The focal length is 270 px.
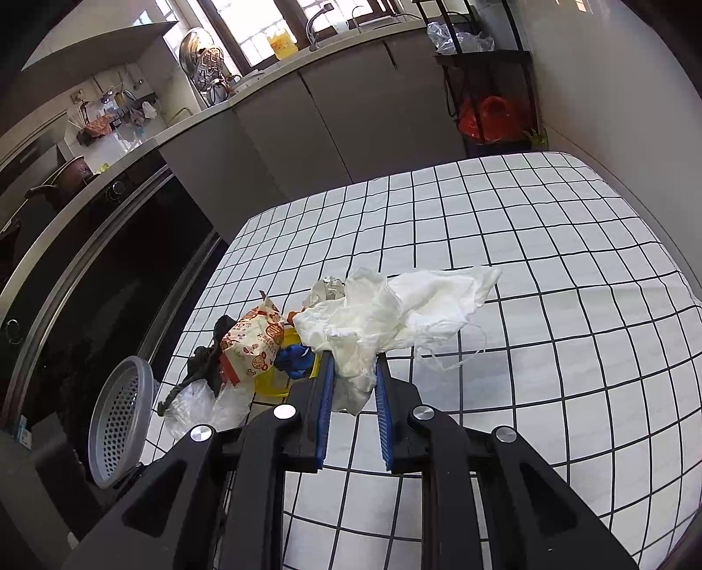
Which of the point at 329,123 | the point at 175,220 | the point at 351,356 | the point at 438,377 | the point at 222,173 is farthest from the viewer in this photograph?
the point at 329,123

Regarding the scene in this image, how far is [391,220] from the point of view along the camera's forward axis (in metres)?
0.347

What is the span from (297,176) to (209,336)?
1059mm

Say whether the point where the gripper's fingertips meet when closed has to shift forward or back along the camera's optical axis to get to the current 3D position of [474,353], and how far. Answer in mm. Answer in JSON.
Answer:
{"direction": "forward", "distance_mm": 64}

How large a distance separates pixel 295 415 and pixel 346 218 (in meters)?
0.358

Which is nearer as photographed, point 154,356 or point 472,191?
point 472,191

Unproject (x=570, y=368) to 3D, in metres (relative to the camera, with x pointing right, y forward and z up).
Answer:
(0.163, 0.148, -0.052)

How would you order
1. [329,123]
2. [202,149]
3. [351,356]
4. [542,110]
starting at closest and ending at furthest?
[351,356], [542,110], [202,149], [329,123]

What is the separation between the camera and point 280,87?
834mm

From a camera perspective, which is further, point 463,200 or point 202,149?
point 202,149

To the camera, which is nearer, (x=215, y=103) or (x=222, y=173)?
(x=222, y=173)

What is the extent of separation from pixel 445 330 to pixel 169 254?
32.28 inches

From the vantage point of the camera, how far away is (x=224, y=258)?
0.496 m

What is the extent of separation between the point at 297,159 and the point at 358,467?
124.5cm

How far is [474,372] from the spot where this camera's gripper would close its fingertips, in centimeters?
10.7

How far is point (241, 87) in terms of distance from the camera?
3.541ft

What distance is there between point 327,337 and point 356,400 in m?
0.032

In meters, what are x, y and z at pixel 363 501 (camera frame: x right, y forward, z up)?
(0.007, 0.151, -0.141)

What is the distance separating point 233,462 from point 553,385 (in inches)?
7.86

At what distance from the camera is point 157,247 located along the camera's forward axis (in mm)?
621

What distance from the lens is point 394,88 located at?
0.794 m

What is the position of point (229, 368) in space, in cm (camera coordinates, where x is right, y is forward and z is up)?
(-10.1, 20.2, -5.6)

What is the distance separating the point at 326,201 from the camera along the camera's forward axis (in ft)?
1.481

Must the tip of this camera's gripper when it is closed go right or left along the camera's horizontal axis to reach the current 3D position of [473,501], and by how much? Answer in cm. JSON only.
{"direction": "right", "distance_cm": 2.6}

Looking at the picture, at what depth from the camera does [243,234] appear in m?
0.527

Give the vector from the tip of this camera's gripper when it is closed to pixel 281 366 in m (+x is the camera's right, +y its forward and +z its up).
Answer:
(-0.064, 0.102, -0.023)

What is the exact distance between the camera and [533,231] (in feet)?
0.794
